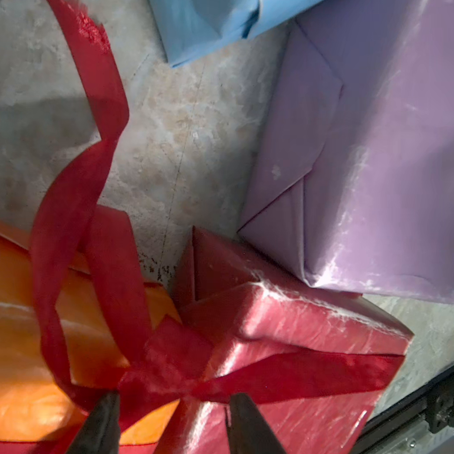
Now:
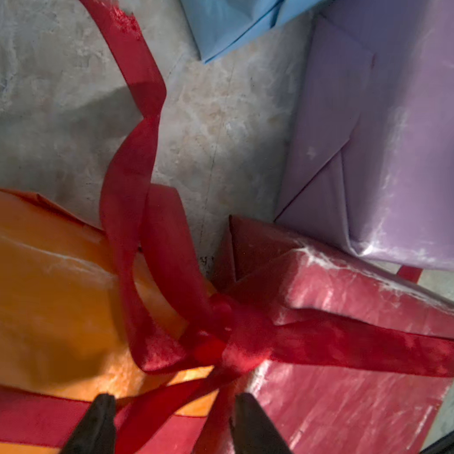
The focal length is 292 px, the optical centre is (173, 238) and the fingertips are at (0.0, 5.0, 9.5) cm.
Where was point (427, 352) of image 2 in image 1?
[366, 368]
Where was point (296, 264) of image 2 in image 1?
[251, 297]
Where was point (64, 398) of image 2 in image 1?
[9, 441]
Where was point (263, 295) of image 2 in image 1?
[218, 323]
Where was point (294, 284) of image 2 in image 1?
[248, 316]
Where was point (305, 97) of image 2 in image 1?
[274, 111]
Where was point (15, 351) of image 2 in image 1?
out of view
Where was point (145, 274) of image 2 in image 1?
[97, 316]
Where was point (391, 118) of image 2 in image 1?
[352, 156]
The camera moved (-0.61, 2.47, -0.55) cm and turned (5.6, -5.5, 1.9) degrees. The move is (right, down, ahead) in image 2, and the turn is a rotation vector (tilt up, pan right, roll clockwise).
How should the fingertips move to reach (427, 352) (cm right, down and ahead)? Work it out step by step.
Same point in image 1: (366, 368)
Lens distortion: small
Without the rotation = (366, 368) rotated by (-5.6, 5.5, -1.9) degrees = (426, 408)
Shift in y = 408 - 352 = 56 px
Pixels from centre = 408 - 238 = 170 px
Depth = (focal length * move down - pixels from centre * move ahead) / shift = (292 * 2.47 - 170 * (-0.55)) / 56 = (721.24 - (-93.5)) / 56 = 814.74 / 56 = 14.5 cm
Right of the camera ~ 12.7 cm
Down from the camera ~ 5.3 cm
Offset = (right, down, depth) - fingertips = (12.7, 5.3, 14.5) - (0.0, 5.0, 9.5) = (12.7, 0.3, 5.0) cm
Would closing now pinch that exact spot? no
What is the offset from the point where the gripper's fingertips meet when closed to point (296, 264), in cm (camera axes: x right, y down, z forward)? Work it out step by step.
Same point in image 1: (251, 297)
Lens distortion: small
Without the rotation = (251, 297) rotated by (-5.6, 5.5, -1.9) degrees = (287, 327)
Shift in y = 327 - 264 = 63 px
Pixels from centre = 327 - 238 = 89 px
Depth = (focal length * move down - pixels from centre * move ahead) / shift = (292 * 2.47 - 89 * (-0.55)) / 63 = (721.24 - (-48.95)) / 63 = 770.19 / 63 = 12.2 cm
Right of the camera = (x - centre x) * depth / focal length = (296 - 173) * 12.2 / 292 = 5.1 cm
Down from the camera = (y - centre y) * depth / focal length = (264 - 238) * 12.2 / 292 = 1.1 cm
Offset = (right, down, depth) - fingertips = (5.1, 1.1, 12.2) - (0.0, 5.0, 9.5) = (5.1, -3.9, 2.7) cm
Would closing now pinch that exact spot? no
